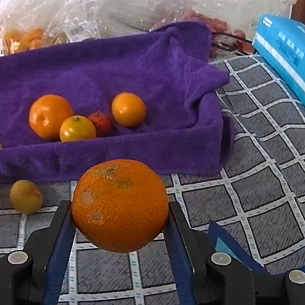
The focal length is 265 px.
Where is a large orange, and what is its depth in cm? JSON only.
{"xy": [120, 205], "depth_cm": 9.8}
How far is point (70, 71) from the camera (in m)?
0.35
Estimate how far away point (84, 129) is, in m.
0.22
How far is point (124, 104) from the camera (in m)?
0.24
